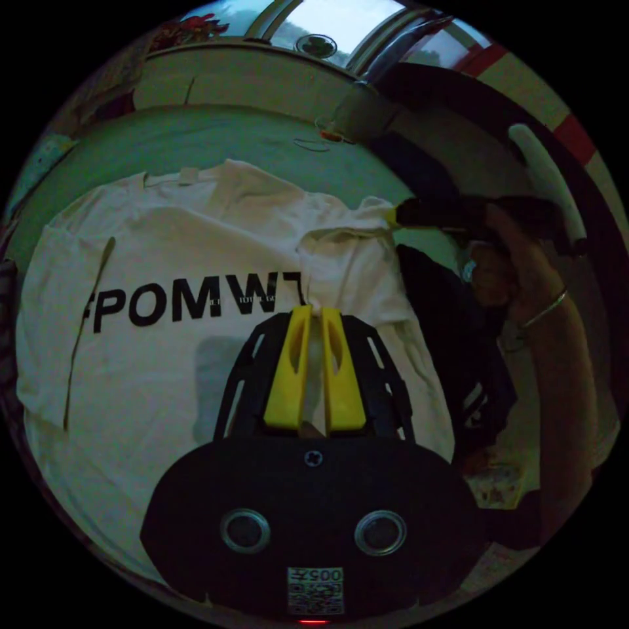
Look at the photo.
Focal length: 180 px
**I want the depth gap: how far behind point (219, 254) is point (454, 313), in inches? Round it.**
2 inches

**How far off is point (179, 187) from whoever took this picture?
(1) 9 inches
(2) 5 inches
(3) 17 inches**
(1)

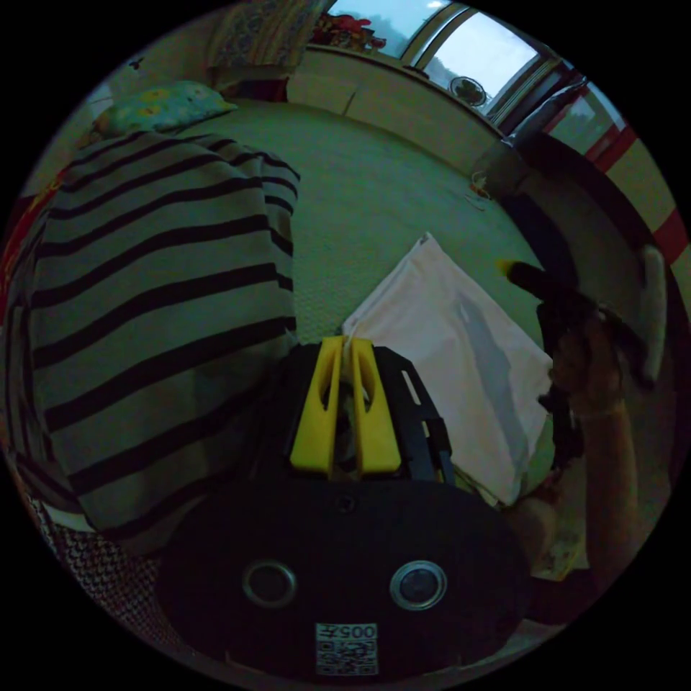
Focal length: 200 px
**How far off is point (446, 261) from whoever took this picture?
(1) 15 inches
(2) 7 inches**
(1)

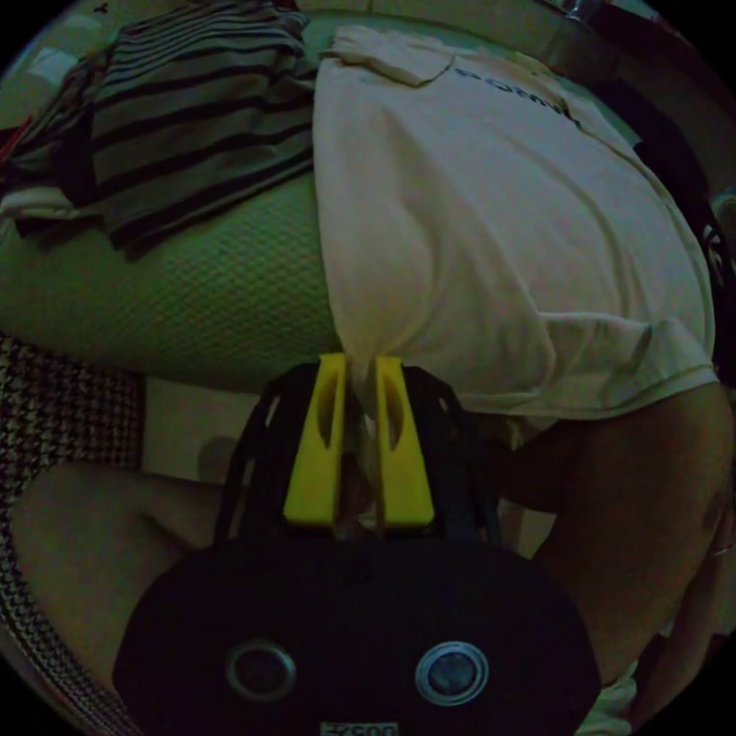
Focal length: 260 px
**How far off is point (318, 199) from whoever took this picture?
(1) 30 inches
(2) 62 inches
(3) 7 inches
(4) 14 inches**
(3)

